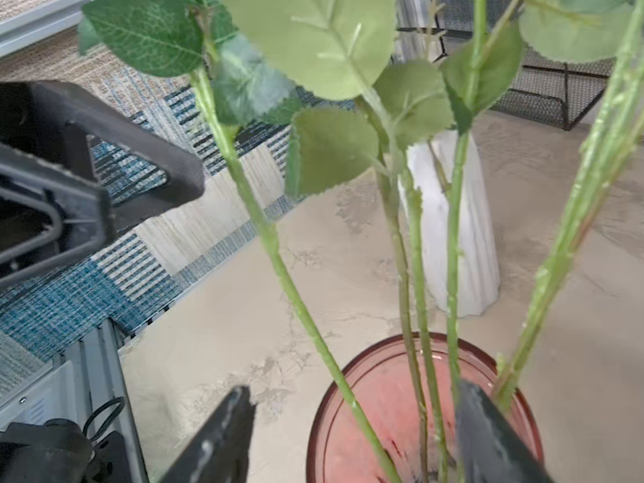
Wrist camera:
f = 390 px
Question: Suppose a robot drags the stem at (205, 98) a little to the right. Relative to the image, is that toward the centre or away from the centre?
Answer: toward the centre

Question: Looking from the camera, should the label 'the white vase at (478, 269) is on the left of the stem at (205, 98)' be rejected?
Answer: yes

Question: Rejecting the object shown lower in the frame, which of the white vase at (478, 269) or the stem at (205, 98) would be chosen?
Answer: the stem

Question: Which is safer from a crop that removes the top part of the photo, the white vase at (478, 269) or the stem at (205, 98)?
Answer: the white vase

Question: If both were identical tools, which would look smaller to this wrist camera, the white vase at (478, 269) or the stem at (205, 98)?
Answer: the white vase

